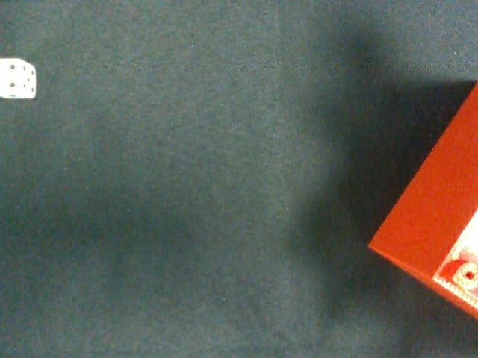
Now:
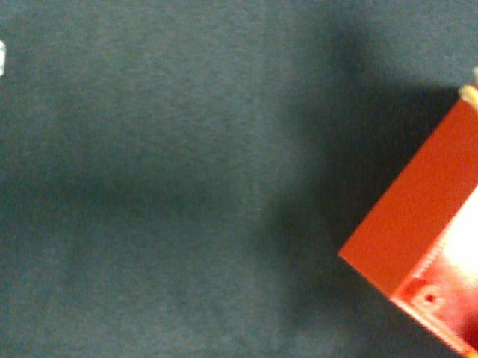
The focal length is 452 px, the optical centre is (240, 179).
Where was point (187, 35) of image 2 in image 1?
[208, 48]
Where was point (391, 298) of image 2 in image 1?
[431, 279]
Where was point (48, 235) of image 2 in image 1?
[90, 246]
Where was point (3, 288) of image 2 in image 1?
[49, 300]
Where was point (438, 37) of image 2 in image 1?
[446, 34]
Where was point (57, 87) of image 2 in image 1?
[89, 106]
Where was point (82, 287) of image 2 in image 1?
[125, 294]
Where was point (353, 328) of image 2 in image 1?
[386, 315]
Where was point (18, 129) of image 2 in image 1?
[54, 148]
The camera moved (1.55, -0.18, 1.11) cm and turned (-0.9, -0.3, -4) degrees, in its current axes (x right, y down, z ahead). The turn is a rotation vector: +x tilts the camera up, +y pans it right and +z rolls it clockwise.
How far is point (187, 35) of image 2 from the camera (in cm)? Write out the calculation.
Same point in image 1: (208, 48)
Lens distortion: small
With the camera's turn undone = (208, 48) rotated by (0.9, 0.3, 4) degrees = (220, 38)
Shift in x = 220 - 187 = 33 px
Pixels from centre = 220 - 240 = -20 px
Depth = (focal length * move right - pixels from centre * move ahead) / shift = (452 * 1.55 - (-20) * 1.11) / 33 = (700.6 - (-22.2)) / 33 = 722.8 / 33 = 21.9 cm
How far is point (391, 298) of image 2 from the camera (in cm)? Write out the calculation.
Same point in image 1: (431, 279)
Lens distortion: small
With the camera's turn undone = (431, 279) rotated by (0.9, 0.3, 4) degrees = (426, 285)
Shift in x = 426 - 391 = 35 px
Pixels from centre = 426 - 240 = 186 px
Depth = (focal length * move right - pixels from centre * move ahead) / shift = (452 * 1.55 - 186 * 1.11) / 35 = (700.6 - 206.46) / 35 = 494.14 / 35 = 14.1 cm
